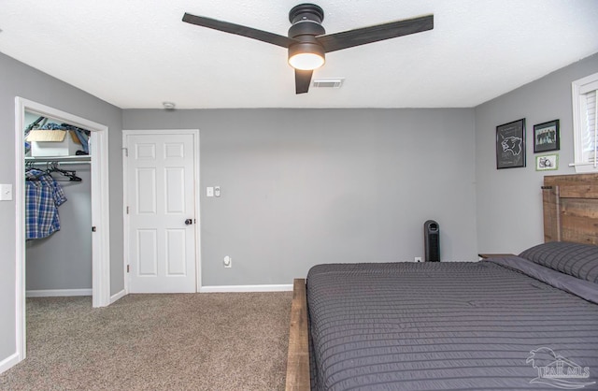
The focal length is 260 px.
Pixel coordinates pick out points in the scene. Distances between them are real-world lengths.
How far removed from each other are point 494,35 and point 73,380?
3848 mm

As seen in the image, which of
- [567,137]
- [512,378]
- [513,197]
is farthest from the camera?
[513,197]

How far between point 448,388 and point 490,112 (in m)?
3.44

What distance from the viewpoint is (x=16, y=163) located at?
2072 mm

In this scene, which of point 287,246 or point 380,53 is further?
point 287,246

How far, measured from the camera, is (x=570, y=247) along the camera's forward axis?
6.39 ft

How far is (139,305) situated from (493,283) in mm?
3461

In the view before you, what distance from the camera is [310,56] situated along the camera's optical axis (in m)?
1.52

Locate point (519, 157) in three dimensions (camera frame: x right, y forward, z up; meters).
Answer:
(2.38, 2.81, 0.41)

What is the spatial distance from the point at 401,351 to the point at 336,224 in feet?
8.06

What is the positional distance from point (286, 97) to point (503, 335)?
2.80 meters

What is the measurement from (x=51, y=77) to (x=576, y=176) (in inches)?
188

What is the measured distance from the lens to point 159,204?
134 inches

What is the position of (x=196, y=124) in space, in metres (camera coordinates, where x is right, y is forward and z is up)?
(-1.34, 3.42, 0.93)

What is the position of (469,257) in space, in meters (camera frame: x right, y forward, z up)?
(2.28, 3.47, -0.83)

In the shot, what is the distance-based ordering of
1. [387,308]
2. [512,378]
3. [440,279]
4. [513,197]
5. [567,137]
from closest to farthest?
1. [512,378]
2. [387,308]
3. [440,279]
4. [567,137]
5. [513,197]

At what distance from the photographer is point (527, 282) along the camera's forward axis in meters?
1.71

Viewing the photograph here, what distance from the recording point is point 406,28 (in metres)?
1.40

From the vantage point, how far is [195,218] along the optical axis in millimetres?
3412

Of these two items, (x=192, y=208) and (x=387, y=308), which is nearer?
(x=387, y=308)

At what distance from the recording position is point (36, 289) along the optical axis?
132 inches

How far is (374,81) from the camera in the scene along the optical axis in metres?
2.64

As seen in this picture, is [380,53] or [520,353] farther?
[380,53]
